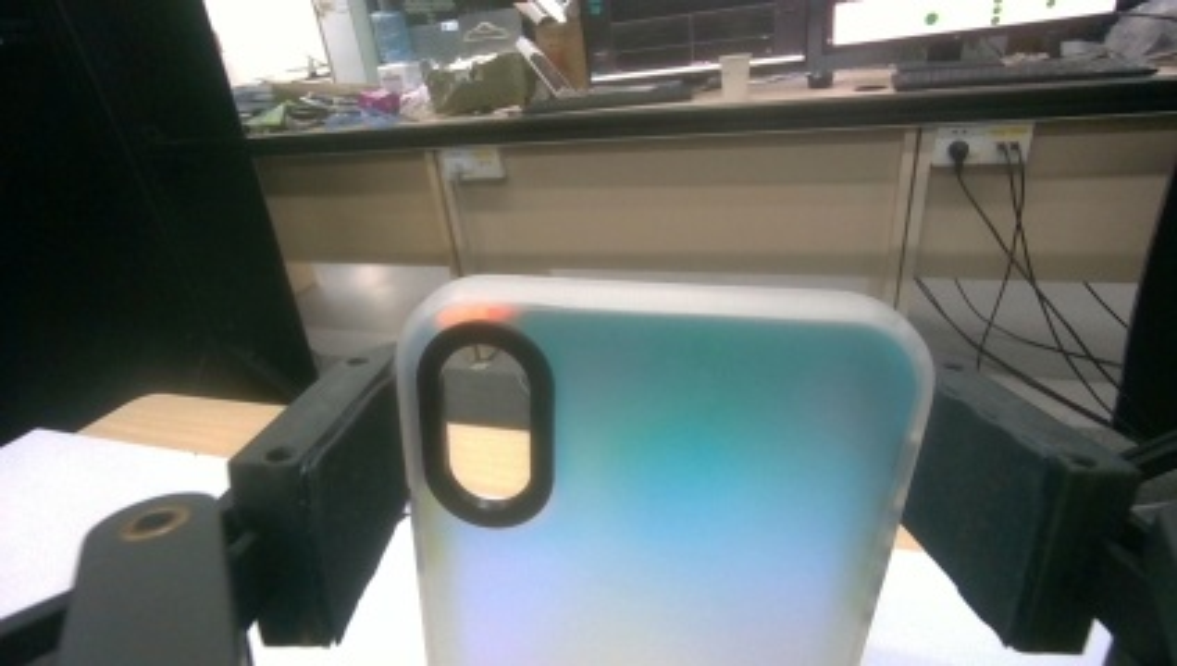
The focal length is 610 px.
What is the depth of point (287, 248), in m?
1.93
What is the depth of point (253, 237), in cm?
132.6
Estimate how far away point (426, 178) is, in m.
1.67
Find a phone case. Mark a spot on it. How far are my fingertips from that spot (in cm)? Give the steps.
Where the fingertips would meet: pixel (636, 369), depth ≈ 11.2 cm
Phone case: pixel (684, 548), depth ≈ 8.4 cm
Ahead = object depth - fingertip depth = 8.4 - 11.2 = -2.8 cm
Right of the fingertips ≈ 0.5 cm
Down from the fingertips ≈ 2.3 cm
Straight-line distance = sqrt(ahead^2 + right^2 + down^2) = sqrt((-2.8)^2 + 0.5^2 + 2.3^2) = 3.7 cm
